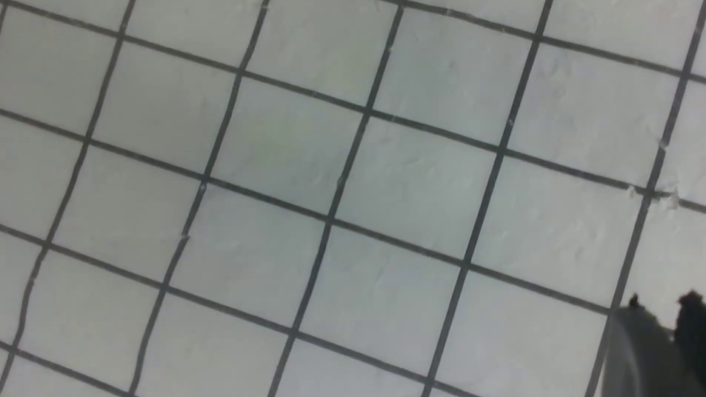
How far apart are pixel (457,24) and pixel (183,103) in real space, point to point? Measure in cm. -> 10.0 cm
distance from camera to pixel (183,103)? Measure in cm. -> 24.3 cm
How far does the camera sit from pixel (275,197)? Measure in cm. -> 23.2 cm
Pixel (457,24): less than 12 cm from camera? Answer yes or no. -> No
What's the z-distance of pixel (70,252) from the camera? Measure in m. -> 0.246 m
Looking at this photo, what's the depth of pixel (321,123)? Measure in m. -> 0.231 m
